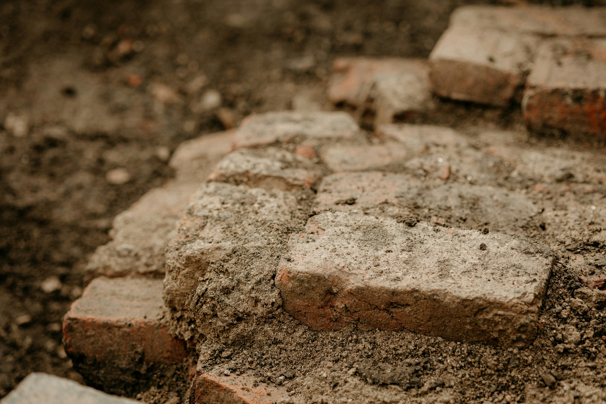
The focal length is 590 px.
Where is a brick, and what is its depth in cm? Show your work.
Pixel: (414, 280)
Edge pixels: (279, 265), (543, 292)
Span in pixels = sqrt((543 - 279)^2 + (292 - 265)^2) = 265 px
Physical span: about 23.0 cm
Depth = focal length * physical span / span in pixels = 590 * 23.0 / 265 = 51.2 cm
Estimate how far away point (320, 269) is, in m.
0.505
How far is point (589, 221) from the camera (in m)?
0.570
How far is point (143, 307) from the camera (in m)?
0.585
